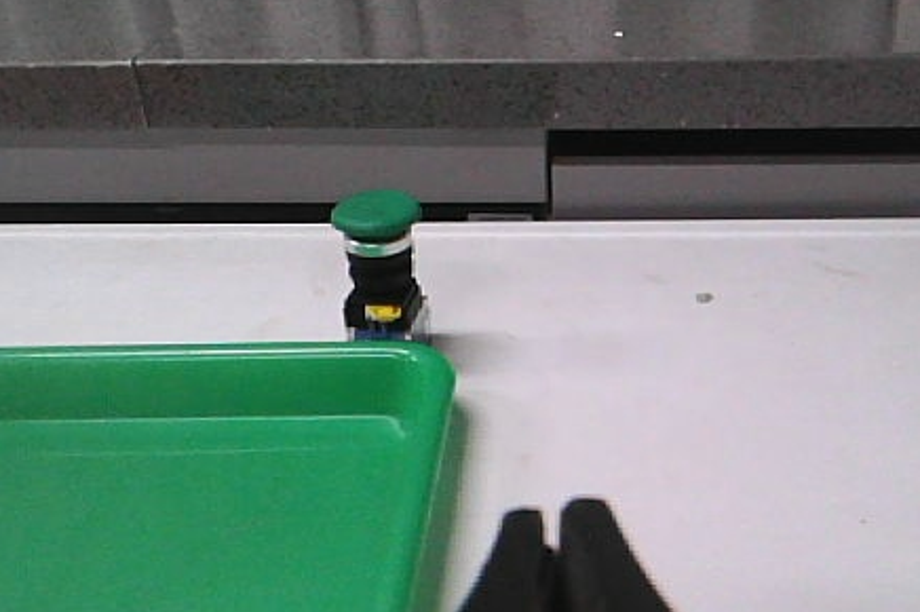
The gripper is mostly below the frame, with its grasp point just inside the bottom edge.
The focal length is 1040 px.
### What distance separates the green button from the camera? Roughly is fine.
437 mm

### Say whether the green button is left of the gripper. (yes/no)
Yes

